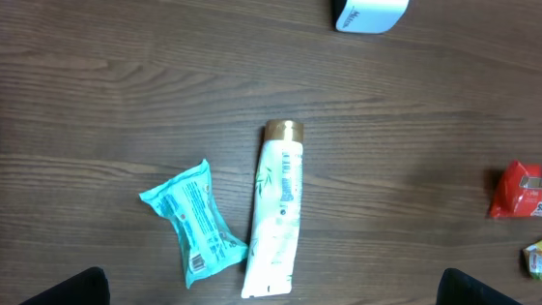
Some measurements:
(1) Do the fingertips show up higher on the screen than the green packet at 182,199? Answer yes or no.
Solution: No
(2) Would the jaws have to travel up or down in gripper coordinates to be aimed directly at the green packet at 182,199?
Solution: Down
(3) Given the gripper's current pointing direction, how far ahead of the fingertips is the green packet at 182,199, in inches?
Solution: 9.1 in
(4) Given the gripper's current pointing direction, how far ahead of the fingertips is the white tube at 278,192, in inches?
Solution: 9.8 in
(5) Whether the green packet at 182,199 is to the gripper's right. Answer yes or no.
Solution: No
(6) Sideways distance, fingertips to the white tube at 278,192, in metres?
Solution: Right: 0.013 m
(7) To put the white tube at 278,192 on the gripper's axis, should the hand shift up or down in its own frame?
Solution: Down
